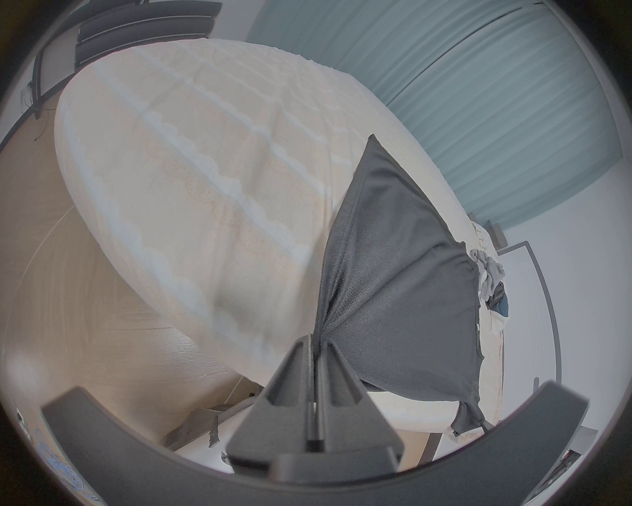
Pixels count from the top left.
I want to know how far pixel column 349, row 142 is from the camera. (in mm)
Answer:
249
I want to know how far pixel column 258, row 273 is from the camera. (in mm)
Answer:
112
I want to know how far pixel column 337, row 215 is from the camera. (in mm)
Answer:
165
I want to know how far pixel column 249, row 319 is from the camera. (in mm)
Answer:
103
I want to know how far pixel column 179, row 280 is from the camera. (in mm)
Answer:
87
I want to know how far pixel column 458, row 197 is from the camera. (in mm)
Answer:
1314
